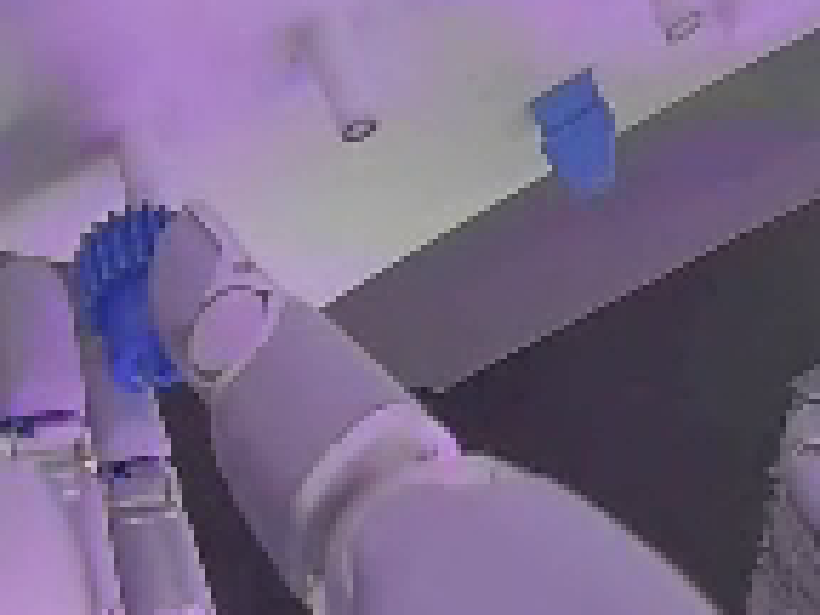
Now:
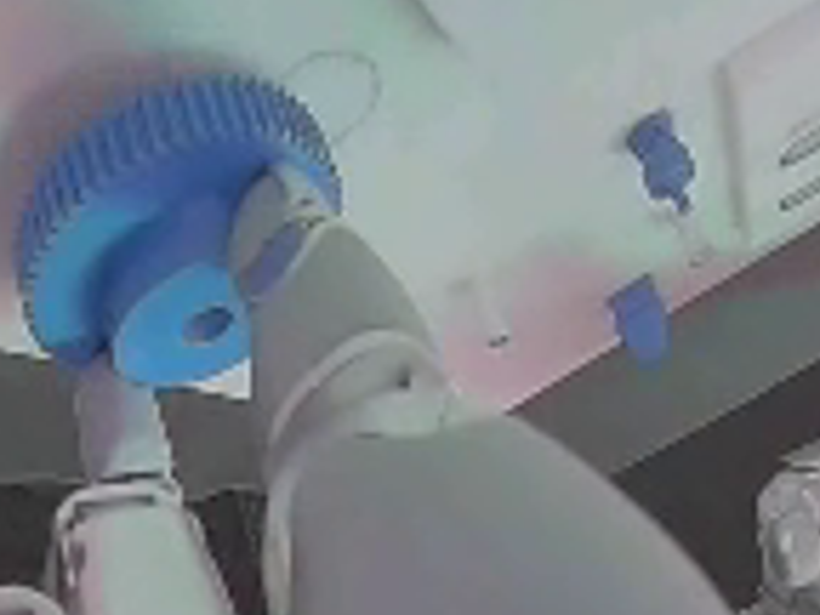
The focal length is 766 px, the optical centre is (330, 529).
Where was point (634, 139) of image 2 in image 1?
out of view
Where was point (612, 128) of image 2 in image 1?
out of view
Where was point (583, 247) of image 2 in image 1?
out of view
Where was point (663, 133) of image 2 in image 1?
out of view
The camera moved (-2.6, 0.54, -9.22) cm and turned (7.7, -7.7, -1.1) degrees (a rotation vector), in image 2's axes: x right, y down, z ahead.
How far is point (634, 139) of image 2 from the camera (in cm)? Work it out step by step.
Match in image 1: out of view, so can't triangulate
Depth ≈ 18.5 cm
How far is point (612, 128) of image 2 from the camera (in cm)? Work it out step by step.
Match in image 1: out of view, so can't triangulate
Depth ≈ 18.1 cm
